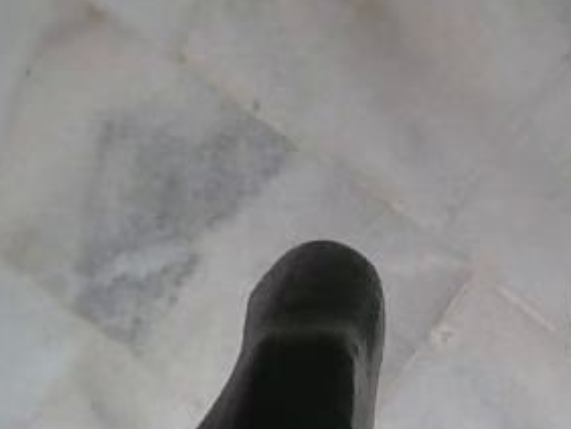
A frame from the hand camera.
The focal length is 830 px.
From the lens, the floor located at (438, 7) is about 60.5 centimetres away.
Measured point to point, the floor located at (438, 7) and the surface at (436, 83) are 5.5 centimetres apart.
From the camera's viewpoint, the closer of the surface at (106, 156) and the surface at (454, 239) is the surface at (454, 239).
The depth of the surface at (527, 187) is 59.1 centimetres.
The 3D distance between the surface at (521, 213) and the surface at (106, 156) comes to 34.4 centimetres.
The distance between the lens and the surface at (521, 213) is 59.5 centimetres.
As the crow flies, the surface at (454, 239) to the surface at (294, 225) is 12.7 centimetres.
